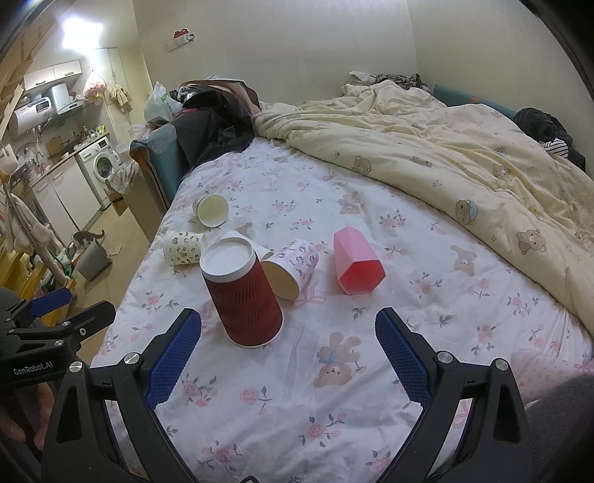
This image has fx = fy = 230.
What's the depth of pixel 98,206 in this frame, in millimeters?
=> Approximately 1966 millimeters.
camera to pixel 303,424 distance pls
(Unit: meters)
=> The depth is 0.18 meters.
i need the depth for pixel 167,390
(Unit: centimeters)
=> Around 7 centimeters.
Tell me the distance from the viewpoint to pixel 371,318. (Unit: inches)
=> It's 11 inches away.
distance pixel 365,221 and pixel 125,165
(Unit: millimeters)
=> About 950 millimeters apart.
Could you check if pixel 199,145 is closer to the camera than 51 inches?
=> Yes
